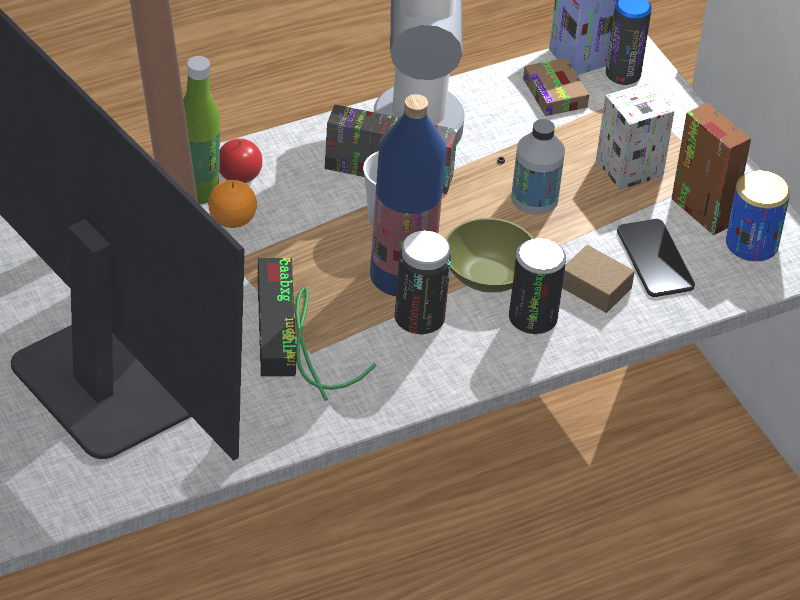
Operator: how far away is the box at (556, 86) from the camera in this shot
Roughly is fine.
Robot: Its depth is about 4.1 metres.
Operator: how far away is the bottle at (538, 170) from the camera in this shot
Roughly is fine.
Robot: Its depth is about 3.9 metres.
Operator: how far away is the bowl at (486, 253) from the camera in this shot
Roughly is fine.
Robot: Its depth is about 3.9 metres.
Operator: how far away is the phone at (655, 257) from the camera in this shot
Roughly is fine.
Robot: Its depth is about 3.9 metres.
